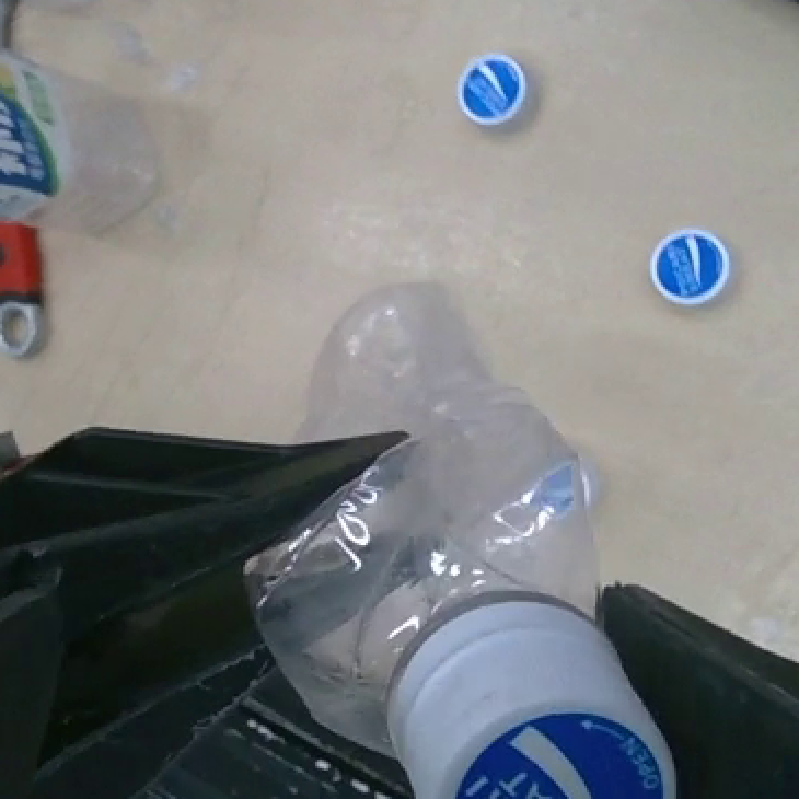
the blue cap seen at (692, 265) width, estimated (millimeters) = 28
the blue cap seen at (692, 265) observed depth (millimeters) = 364
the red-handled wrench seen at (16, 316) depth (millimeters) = 520
